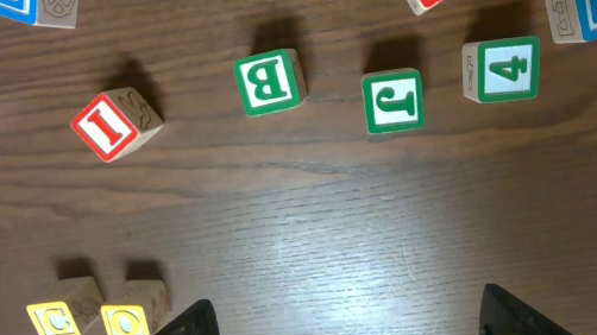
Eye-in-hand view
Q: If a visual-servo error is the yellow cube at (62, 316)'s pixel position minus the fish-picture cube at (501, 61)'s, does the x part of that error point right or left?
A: Left.
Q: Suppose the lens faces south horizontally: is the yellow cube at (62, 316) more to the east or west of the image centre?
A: East.
